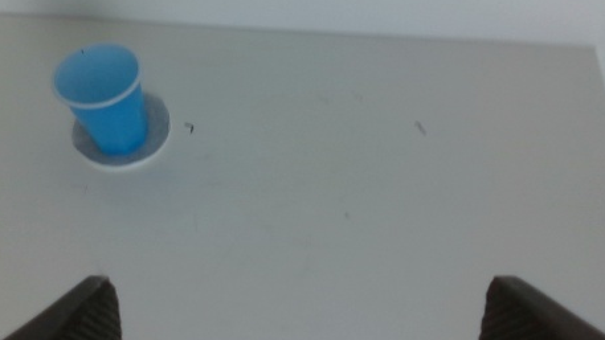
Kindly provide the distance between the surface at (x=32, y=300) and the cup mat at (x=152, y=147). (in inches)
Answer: Around 6.3 inches.
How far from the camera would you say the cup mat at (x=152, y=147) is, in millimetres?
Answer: Around 528 millimetres.
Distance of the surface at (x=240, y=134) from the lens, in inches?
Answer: Around 21.6 inches.
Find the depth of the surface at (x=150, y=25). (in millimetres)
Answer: Around 622 millimetres.
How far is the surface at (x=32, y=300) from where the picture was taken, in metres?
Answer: Around 0.442 metres.
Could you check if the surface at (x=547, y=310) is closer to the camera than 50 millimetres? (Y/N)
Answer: N.
